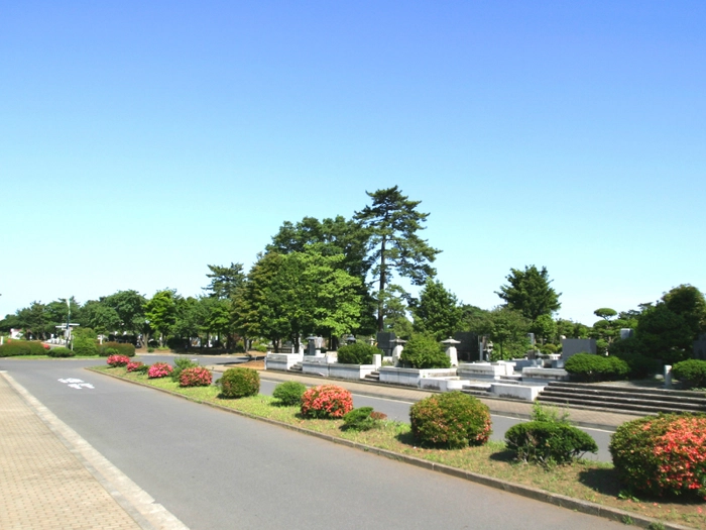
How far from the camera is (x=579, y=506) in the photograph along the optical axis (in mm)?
6898

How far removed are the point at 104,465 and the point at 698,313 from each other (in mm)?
23948

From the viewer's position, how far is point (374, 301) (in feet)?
149

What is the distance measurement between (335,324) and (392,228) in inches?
453

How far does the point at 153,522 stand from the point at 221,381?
1298cm

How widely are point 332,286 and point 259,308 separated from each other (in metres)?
9.46

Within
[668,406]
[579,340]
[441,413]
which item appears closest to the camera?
[441,413]

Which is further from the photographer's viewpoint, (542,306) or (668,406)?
(542,306)

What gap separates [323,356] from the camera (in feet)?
108

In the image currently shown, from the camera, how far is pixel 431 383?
917 inches

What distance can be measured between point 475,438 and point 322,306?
3071 centimetres

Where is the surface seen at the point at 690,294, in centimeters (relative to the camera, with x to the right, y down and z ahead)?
(1515, 131, 2378)

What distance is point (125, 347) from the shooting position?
187 feet

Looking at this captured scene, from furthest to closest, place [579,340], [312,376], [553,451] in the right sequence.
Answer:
[312,376] → [579,340] → [553,451]

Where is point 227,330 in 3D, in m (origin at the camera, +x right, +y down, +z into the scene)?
(-15.23, 7.95, 64.25)

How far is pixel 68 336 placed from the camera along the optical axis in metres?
61.7

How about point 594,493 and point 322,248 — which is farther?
point 322,248

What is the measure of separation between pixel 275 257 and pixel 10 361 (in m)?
25.9

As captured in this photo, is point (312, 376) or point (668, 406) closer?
point (668, 406)

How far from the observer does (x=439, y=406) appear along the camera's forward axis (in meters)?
10.3

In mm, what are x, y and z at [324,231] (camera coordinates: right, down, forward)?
(-3032, -3511, 55875)

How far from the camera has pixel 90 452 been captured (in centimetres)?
1100

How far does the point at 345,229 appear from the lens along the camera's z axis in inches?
2018
